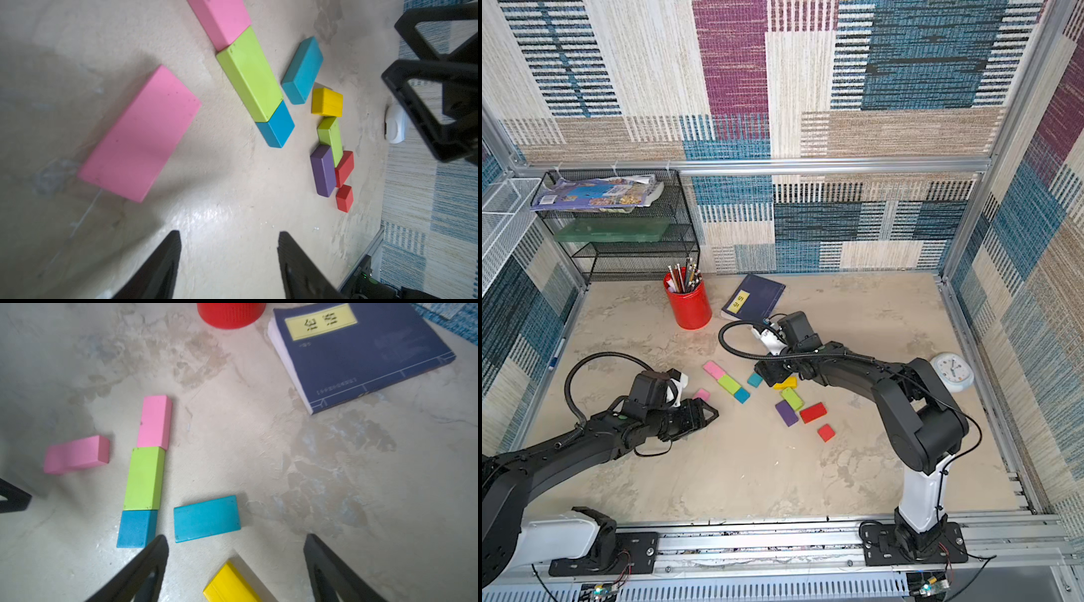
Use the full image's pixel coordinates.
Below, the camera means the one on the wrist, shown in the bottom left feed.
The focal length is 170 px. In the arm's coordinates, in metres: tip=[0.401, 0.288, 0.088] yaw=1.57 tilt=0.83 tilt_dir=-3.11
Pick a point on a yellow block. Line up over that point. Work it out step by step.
Yellow block: pixel (233, 585)
Going straight down, the gripper lands at: (239, 536)
Gap right in the picture ≈ -0.005 m
Gap up in the picture ≈ -0.035 m
Picture right, in the arm's axes = (cos(yaw), sin(yaw)) = (cos(1.57), sin(1.57)) = (0.001, 1.000)
Picture up, in the arm's axes = (-sin(yaw), cos(yaw)) = (-1.000, 0.001)
Move = gap right * picture right + gap up * picture up = -0.005 * (0.001, 1.000) + (-0.035) * (-1.000, 0.001) = (0.035, -0.005) m
Goal = tip + move = (0.401, 0.288) + (0.035, -0.005) = (0.436, 0.283) m
Distance to move = sqrt(0.035^2 + (-0.005)^2) = 0.035 m
Already lined up (within 0.02 m)? 0.035 >= 0.02, so no
